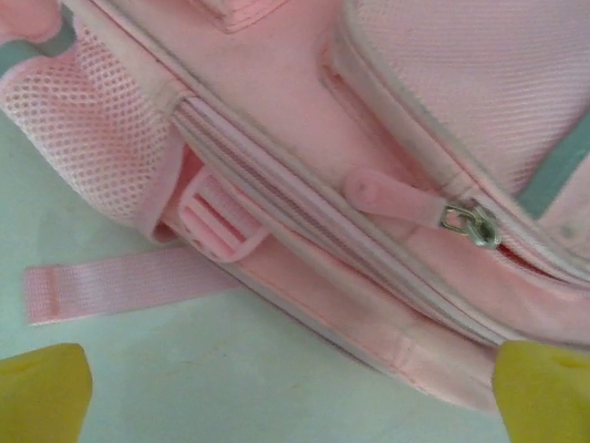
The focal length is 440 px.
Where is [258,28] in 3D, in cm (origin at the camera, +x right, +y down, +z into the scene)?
(-1.3, -6.7, 14.8)

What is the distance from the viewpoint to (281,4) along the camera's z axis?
151 mm

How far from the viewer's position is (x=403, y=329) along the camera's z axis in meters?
0.15

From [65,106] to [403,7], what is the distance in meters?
0.13

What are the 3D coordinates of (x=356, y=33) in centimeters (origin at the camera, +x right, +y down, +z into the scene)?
(1.8, -5.5, 12.5)

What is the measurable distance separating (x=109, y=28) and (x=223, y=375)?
15.3 cm

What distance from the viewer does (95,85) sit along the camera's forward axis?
0.17 m

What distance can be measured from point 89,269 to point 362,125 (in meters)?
0.14

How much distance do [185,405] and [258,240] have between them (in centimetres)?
9.3

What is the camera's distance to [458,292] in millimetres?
143

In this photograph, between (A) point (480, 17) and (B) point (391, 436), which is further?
(B) point (391, 436)

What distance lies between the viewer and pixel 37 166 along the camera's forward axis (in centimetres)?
20.8

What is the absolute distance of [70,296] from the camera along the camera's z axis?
0.651 ft

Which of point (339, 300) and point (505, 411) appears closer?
point (505, 411)

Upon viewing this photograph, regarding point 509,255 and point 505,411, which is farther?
point 509,255

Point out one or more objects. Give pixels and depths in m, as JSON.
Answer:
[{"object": "bag", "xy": [427, 103], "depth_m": 0.129}]

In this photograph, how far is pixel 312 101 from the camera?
142 mm

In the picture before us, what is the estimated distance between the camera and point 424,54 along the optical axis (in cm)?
13.6
